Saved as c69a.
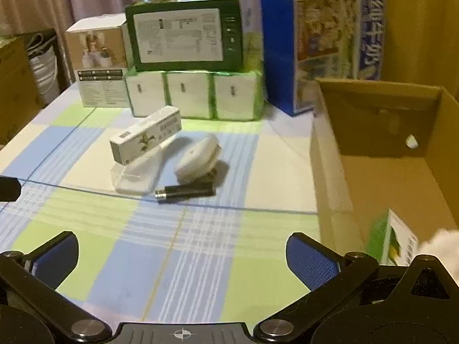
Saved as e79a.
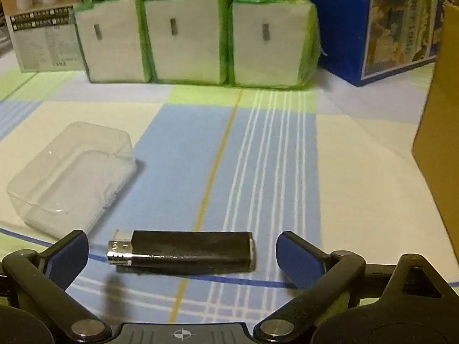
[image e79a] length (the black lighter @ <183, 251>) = 8 cm
